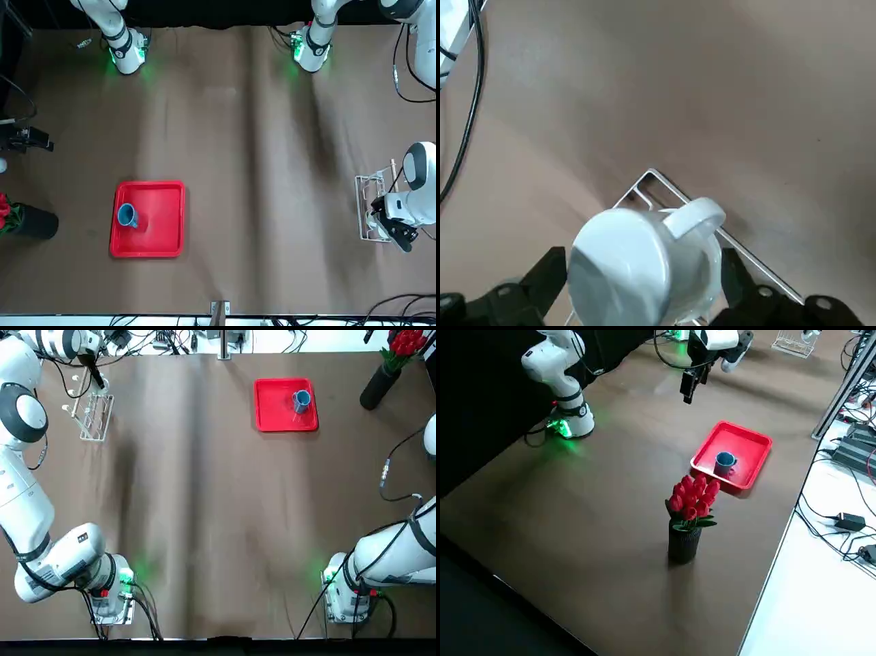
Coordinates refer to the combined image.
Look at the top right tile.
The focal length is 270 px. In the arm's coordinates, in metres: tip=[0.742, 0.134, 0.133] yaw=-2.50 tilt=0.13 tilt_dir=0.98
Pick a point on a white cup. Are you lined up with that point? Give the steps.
White cup: pixel (645, 267)
Spot straight below the gripper: (644, 252)
Offset right in the picture ≈ 0.006 m
Offset up in the picture ≈ 0.010 m (measured in the arm's xy plane; from this camera angle, the point appears below the landing spot)
Picture right, in the arm's axes = (cos(yaw), sin(yaw)) = (cos(-2.50), sin(-2.50)) = (-0.801, -0.598)
Picture up, in the arm's axes = (-sin(yaw), cos(yaw)) = (0.598, -0.801)
Move = offset right × picture right + offset up × picture up = 0.006 × (-0.801, -0.598) + 0.010 × (0.598, -0.801) = (0.001, -0.012) m
Goal = tip + move = (0.742, 0.134) + (0.001, -0.012) = (0.743, 0.122) m
Distance to move = √(0.001² + (-0.012)²) = 0.012 m
Lined up (within 0.02 m)? 0.012 < 0.02, so yes
